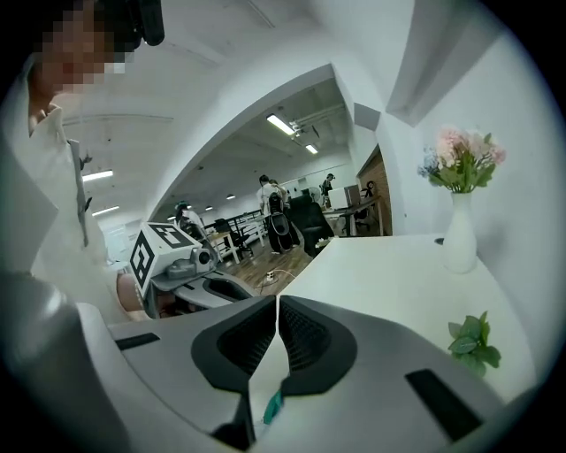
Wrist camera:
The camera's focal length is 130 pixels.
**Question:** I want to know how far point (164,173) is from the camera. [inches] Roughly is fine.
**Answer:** 93 inches.

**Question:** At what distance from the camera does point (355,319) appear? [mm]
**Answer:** 62 millimetres.

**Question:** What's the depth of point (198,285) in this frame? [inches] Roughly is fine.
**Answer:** 5 inches.

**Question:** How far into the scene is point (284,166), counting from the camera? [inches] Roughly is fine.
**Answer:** 183 inches.

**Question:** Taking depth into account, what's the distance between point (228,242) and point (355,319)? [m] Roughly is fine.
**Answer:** 3.43 metres.

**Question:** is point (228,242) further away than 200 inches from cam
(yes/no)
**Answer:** No.

